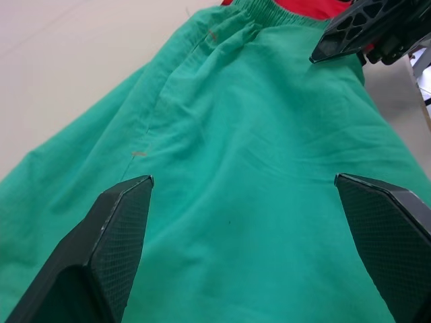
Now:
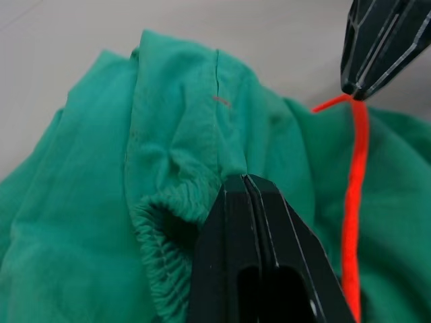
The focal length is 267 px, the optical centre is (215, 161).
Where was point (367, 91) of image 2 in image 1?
moved
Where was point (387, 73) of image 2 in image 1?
moved
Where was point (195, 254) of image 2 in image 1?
on the gripper
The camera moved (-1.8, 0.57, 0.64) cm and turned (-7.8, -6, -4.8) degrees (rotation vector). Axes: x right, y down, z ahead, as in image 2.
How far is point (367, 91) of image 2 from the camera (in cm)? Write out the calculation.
Same point in image 1: it moved, so can't triangulate
Estimated depth ≈ 9.7 cm
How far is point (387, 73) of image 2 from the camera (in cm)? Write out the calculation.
Same point in image 1: it moved, so can't triangulate
Estimated depth ≈ 9.2 cm
